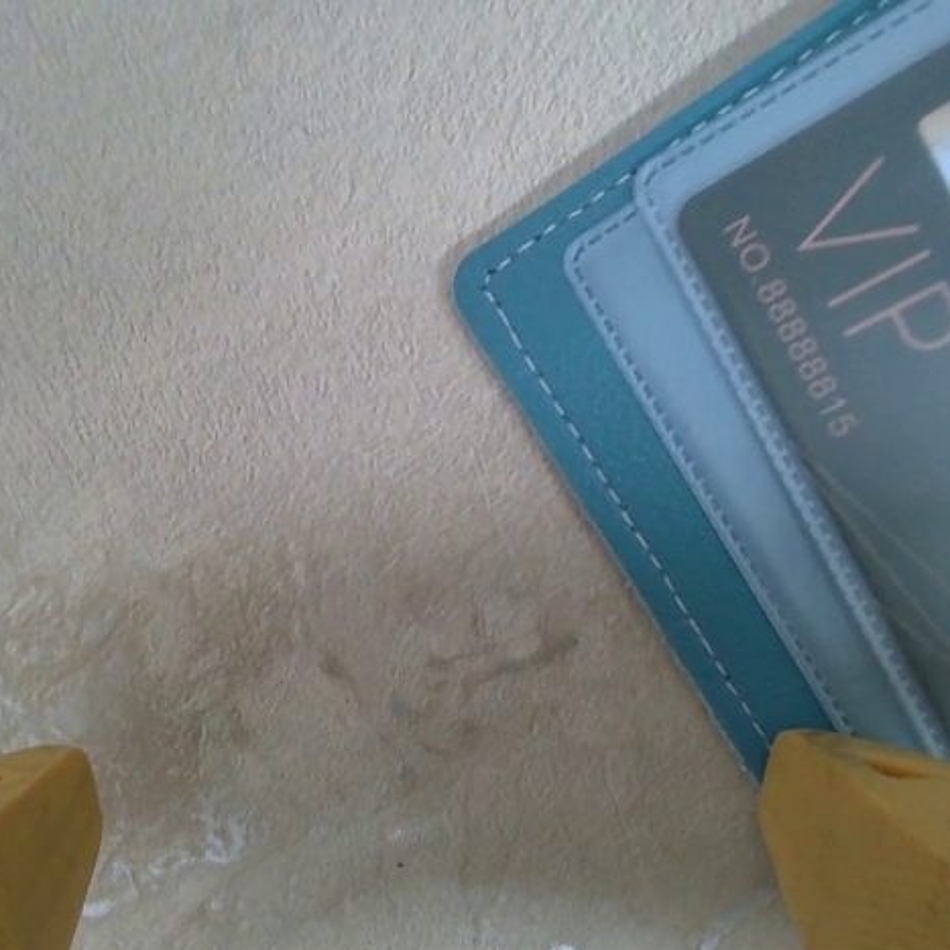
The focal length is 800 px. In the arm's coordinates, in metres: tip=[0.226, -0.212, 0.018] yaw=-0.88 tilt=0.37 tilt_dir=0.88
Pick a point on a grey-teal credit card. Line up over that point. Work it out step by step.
Grey-teal credit card: at (914, 389)
Spot straight below the gripper: (427, 753)
Error right in the image ≈ 0.053 m
Error up in the image ≈ 0.045 m
Image right, in the arm's axes = (cos(yaw), sin(yaw)) = (cos(-0.88), sin(-0.88)) = (0.637, -0.771)
Image up, in the arm's axes = (-sin(yaw), cos(yaw)) = (0.771, 0.637)
Move = error right * image right + error up * image up = 0.053 * (0.637, -0.771) + 0.045 * (0.771, 0.637) = (0.068, -0.012) m
New position = tip + move = (0.226, -0.212) + (0.068, -0.012) = (0.294, -0.224) m
Length of the move = sqrt(0.068^2 + (-0.012)^2) = 0.069 m
Lined up before moving (within 0.02 m)? 0.069 >= 0.02, so no
